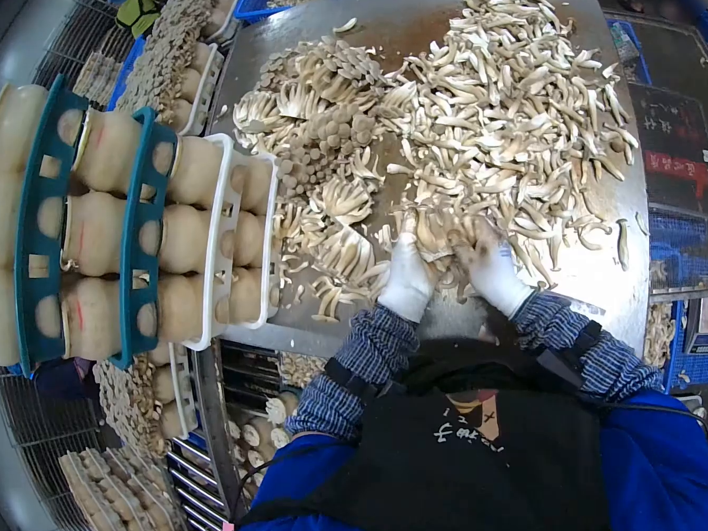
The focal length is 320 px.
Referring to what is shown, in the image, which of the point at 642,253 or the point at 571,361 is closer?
the point at 571,361

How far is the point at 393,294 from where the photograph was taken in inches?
17.17

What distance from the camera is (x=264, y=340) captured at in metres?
0.837

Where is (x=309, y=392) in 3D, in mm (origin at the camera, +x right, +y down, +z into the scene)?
(-65, 172, 416)

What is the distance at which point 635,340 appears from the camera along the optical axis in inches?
18.54

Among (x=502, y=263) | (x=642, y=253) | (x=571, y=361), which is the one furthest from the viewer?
(x=642, y=253)

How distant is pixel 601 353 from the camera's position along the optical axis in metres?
0.299

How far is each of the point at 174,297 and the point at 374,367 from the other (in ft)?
1.296

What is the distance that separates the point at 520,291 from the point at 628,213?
1.263 ft

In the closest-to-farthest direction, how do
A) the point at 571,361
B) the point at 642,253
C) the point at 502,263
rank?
the point at 571,361
the point at 502,263
the point at 642,253

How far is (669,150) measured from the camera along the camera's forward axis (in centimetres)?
49.9

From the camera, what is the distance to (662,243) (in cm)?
67.5

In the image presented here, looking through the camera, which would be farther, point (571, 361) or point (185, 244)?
point (185, 244)

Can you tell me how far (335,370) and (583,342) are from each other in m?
0.333

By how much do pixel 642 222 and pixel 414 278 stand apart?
1.718 feet

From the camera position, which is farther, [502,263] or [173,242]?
[173,242]

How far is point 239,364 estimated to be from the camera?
164.6 cm

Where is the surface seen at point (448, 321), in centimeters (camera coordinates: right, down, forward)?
(19.8, 11.7, 65.1)

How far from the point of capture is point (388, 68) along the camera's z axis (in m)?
0.735

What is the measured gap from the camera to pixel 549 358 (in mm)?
328

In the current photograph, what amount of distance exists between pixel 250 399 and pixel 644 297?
1903mm

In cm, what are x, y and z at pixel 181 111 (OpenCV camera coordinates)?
(-65.5, -55.2, 96.1)

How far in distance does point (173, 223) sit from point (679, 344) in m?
1.534
